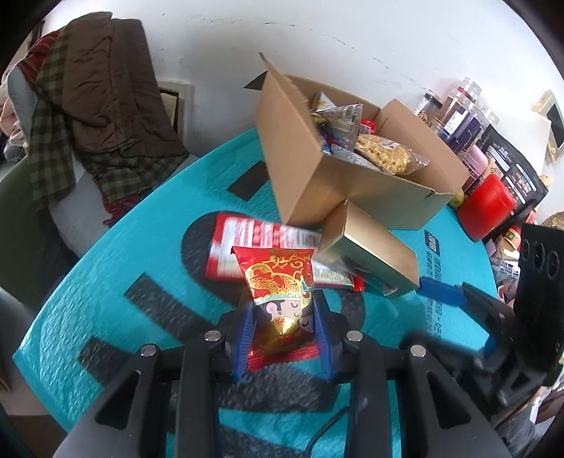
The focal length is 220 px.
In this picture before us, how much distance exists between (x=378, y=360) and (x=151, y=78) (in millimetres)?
810

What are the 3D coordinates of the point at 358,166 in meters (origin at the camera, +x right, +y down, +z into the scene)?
(0.057, -0.053, 0.147)

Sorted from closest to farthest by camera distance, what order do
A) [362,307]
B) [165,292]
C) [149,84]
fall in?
[165,292] < [362,307] < [149,84]

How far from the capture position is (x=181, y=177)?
195 mm

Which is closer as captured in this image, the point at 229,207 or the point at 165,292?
the point at 165,292

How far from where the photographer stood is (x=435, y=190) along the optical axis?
25.6cm

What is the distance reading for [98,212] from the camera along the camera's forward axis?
0.41 m

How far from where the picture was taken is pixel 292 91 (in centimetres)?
15.3

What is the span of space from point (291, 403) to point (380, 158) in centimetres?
29.3

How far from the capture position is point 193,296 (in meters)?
0.14

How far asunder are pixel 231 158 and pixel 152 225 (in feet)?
0.42

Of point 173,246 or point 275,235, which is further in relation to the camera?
point 275,235

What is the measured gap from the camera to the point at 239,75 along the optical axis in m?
0.53

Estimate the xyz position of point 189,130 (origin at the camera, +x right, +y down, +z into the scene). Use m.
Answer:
(-0.370, -0.436, 0.738)

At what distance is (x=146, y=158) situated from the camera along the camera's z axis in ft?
1.76

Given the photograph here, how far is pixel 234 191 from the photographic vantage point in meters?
0.21

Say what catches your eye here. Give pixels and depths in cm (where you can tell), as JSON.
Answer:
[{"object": "red container", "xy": [486, 208]}, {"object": "open cardboard box", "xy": [317, 183], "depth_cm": 16.1}, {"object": "red snack packet", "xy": [280, 296], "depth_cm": 10.6}, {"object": "small gold box", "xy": [370, 254], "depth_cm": 15.8}, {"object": "teal table", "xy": [141, 247], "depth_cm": 14.3}]

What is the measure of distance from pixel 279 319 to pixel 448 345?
0.10 meters
